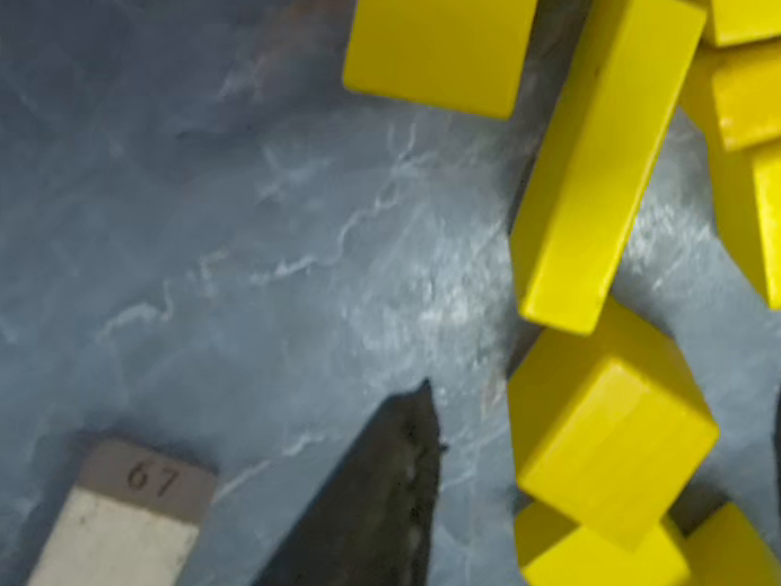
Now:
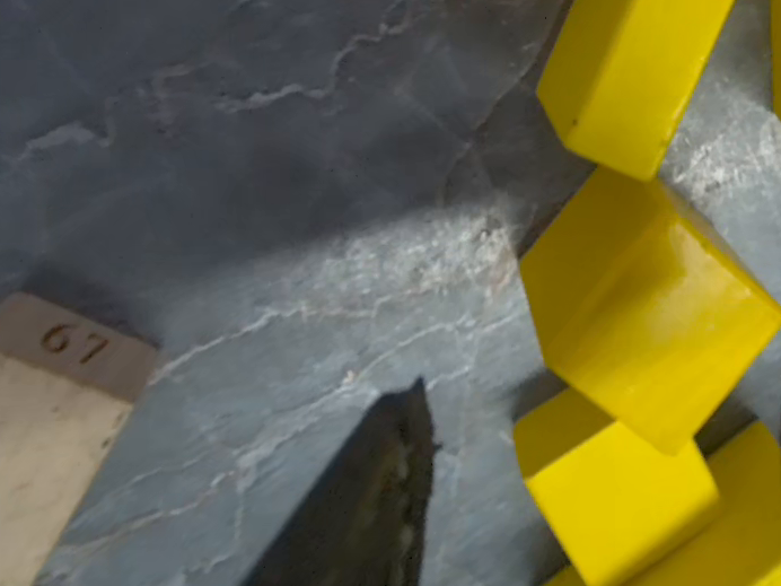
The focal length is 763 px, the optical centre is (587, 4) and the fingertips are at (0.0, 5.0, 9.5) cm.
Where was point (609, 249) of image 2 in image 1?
[569, 382]
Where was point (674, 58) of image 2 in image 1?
[599, 236]
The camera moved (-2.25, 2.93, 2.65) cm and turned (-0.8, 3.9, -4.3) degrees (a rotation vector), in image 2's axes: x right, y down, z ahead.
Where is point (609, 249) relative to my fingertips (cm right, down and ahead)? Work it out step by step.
Same point in image 1: (569, 382)
Lens distortion: small
Without the rotation = (569, 382) rotated by (0.8, -3.9, 4.3) degrees = (489, 366)
Shift in x = 489 - 609 = -120 px
Pixels from centre = 489 - 587 = -98 px
Depth = (focal length × move right - pixels from centre × move ahead) / shift = (763 × (-2.25) - (-98) × 2.65) / (-120) = (-1716.75 - (-259.7)) / (-120) = -1457.05 / (-120) = 12.1 cm
Right of the camera ≈ 0.3 cm
Down from the camera ≈ 3.7 cm
From the fingertips = (right, down, depth) - fingertips = (0.3, 3.7, 12.1) - (0.0, 5.0, 9.5) = (0.3, -1.3, 2.6) cm
Between the fingers? no
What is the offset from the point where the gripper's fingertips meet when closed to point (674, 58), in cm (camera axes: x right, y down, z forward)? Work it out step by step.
Same point in image 1: (599, 236)
Lens distortion: small, but non-square pixels can throw off triangulation
Depth by eye ≈ 11.2 cm
Right of the camera = (x - centre x) × depth / focal length = (674 - 587) × 11.2 / 763 = 1.3 cm
Down from the camera = (y - centre y) × depth / focal length = (58 - 4) × 11.2 / 763 = 0.8 cm
From the fingertips = (right, down, depth) - fingertips = (1.3, 0.8, 11.2) - (0.0, 5.0, 9.5) = (1.3, -4.2, 1.7) cm
Between the fingers? no
